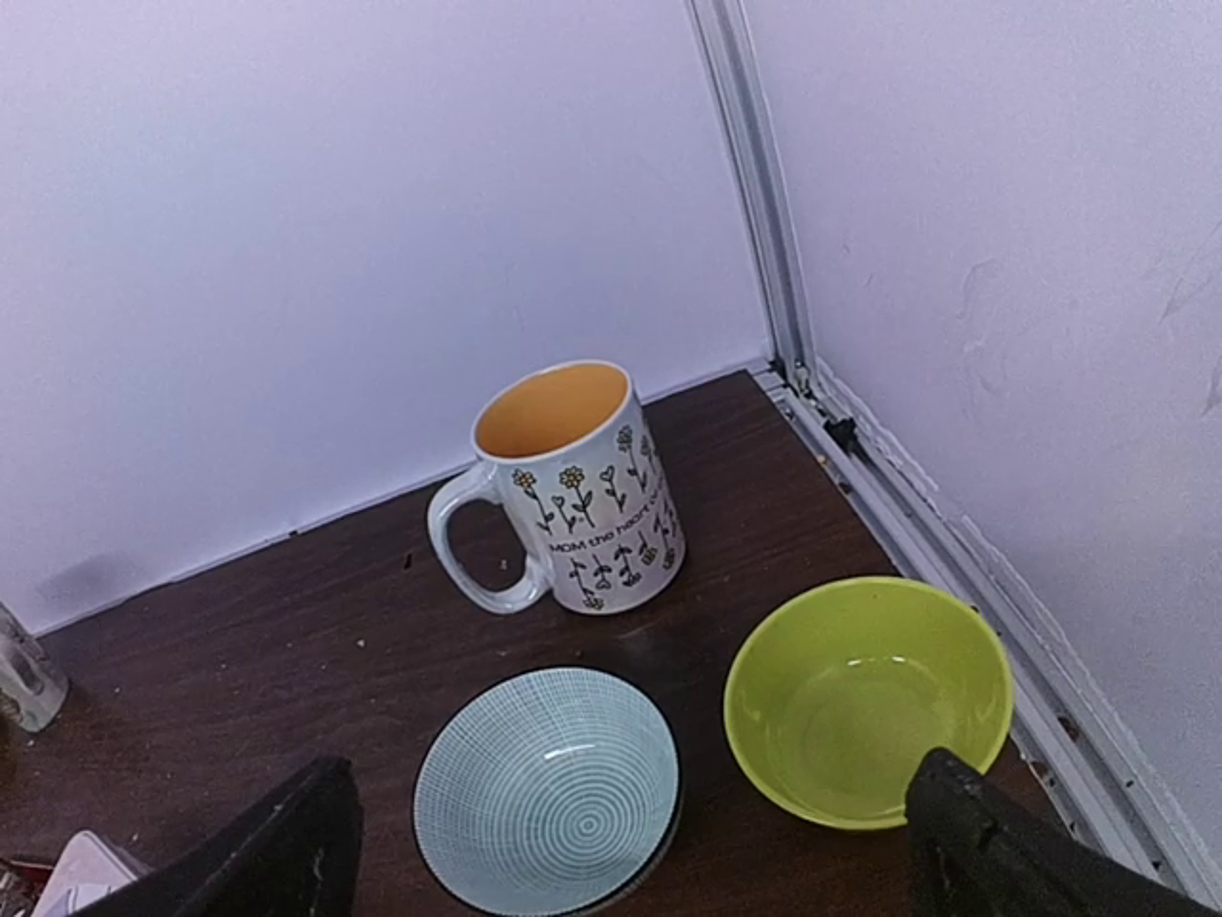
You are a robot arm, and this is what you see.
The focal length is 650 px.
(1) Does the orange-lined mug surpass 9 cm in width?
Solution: Yes
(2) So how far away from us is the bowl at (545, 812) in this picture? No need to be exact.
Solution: 25 cm
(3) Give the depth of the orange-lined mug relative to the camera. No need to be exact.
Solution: 29 cm
